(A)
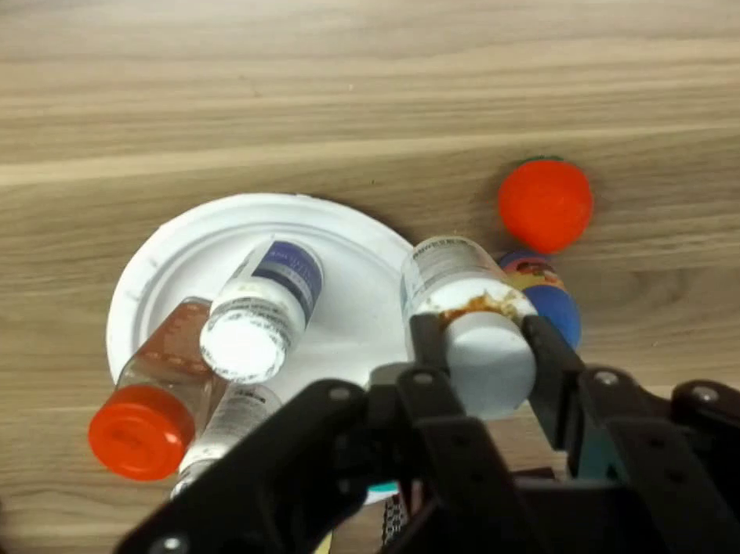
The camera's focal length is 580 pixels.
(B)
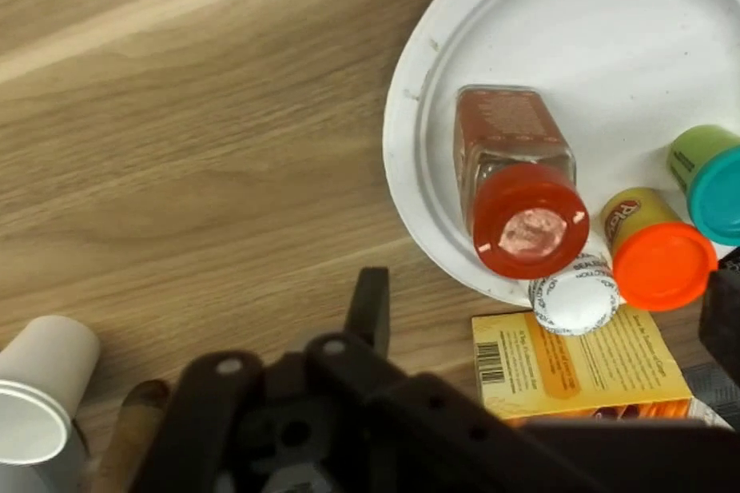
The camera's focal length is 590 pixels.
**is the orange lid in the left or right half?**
right

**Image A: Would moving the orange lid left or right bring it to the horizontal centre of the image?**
right

